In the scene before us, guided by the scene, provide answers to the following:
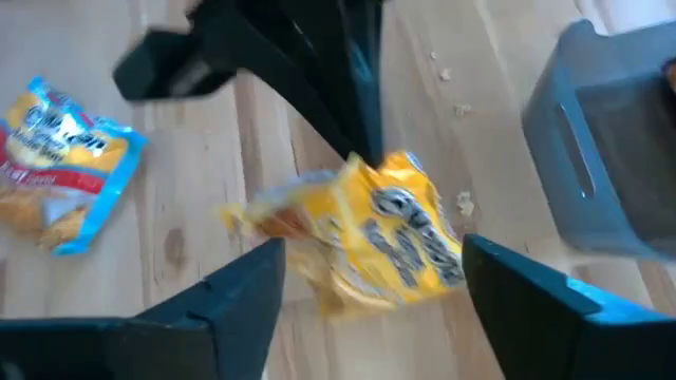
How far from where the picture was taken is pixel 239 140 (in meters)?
0.292

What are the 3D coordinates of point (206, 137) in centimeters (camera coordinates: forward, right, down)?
(29.7, -12.0, -4.6)

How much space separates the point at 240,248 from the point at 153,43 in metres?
0.166

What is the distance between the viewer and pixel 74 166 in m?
0.266

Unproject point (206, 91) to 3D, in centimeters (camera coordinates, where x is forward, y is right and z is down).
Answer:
(17.3, -7.0, -5.0)

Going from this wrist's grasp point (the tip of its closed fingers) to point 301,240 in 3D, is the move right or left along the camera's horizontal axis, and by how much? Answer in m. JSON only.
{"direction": "left", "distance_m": 0.028}

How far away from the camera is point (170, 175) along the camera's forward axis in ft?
0.961

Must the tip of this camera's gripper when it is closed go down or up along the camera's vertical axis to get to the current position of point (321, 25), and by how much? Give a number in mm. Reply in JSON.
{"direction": "up", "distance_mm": 75}

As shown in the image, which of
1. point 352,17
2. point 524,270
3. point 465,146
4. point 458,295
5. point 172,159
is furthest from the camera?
point 172,159

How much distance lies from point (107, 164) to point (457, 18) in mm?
316

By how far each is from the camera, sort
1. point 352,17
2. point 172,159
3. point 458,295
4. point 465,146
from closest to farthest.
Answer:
point 352,17
point 458,295
point 465,146
point 172,159

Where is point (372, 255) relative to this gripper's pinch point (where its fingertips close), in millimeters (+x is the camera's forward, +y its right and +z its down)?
(24, 0, 7)

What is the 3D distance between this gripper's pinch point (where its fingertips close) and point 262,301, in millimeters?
43

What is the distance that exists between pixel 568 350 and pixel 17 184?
0.358 m

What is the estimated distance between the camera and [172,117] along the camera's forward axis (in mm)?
306

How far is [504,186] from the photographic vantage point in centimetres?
25.4

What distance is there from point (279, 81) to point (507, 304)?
4.36 inches

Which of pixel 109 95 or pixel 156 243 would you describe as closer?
pixel 156 243

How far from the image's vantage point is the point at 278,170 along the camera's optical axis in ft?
0.922

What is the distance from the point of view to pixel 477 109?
27.1 cm

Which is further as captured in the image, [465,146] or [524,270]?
[465,146]

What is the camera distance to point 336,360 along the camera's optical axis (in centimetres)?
24.2

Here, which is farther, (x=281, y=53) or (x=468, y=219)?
(x=468, y=219)

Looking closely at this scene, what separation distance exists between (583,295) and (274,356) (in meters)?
0.230

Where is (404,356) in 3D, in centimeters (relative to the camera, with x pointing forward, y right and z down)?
(23.7, 4.1, 11.5)

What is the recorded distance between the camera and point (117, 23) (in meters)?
0.340
